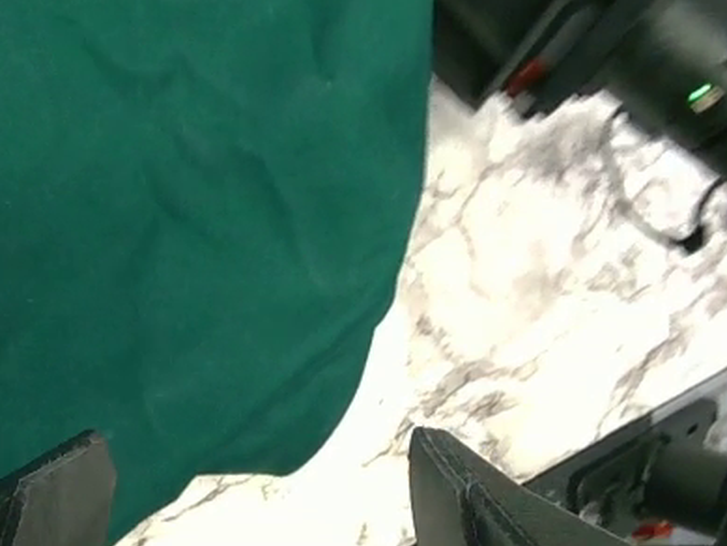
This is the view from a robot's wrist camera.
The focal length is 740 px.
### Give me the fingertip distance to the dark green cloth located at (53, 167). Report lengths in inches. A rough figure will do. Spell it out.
Four inches.

